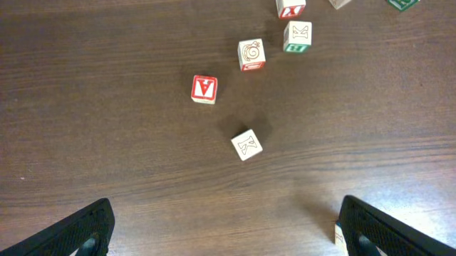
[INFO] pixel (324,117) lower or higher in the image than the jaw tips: Higher
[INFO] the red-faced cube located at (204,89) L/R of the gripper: Left
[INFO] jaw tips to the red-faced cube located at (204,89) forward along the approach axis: 8.5 in
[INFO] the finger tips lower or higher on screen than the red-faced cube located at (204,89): Lower
